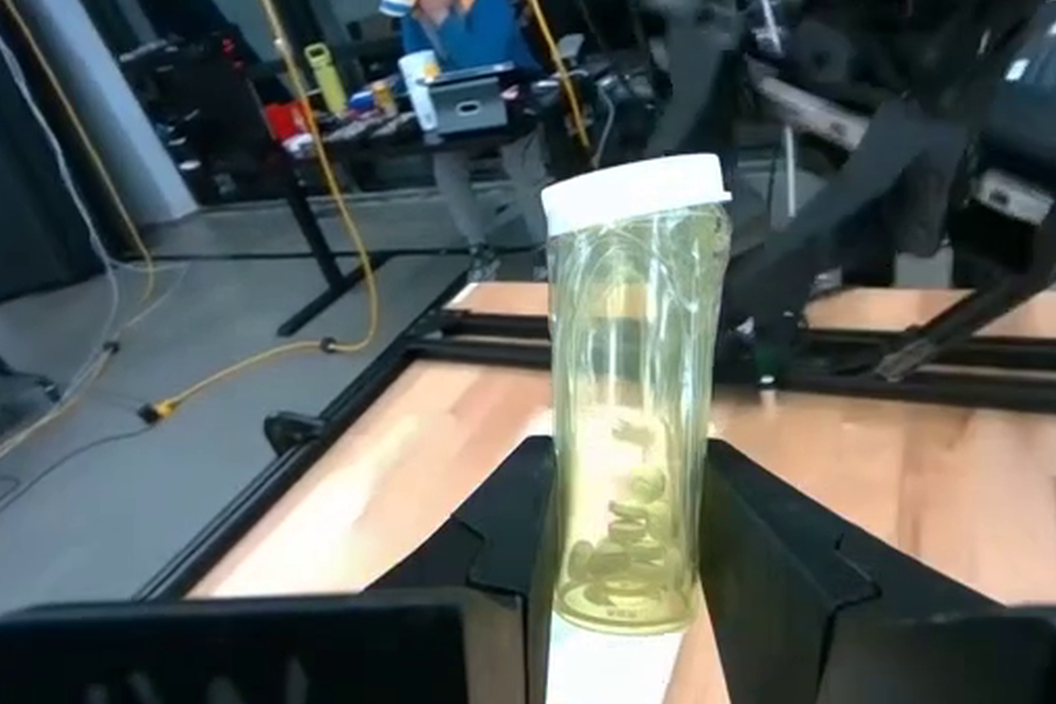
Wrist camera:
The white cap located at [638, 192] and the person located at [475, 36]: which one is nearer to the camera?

Pretty sure it's the white cap.

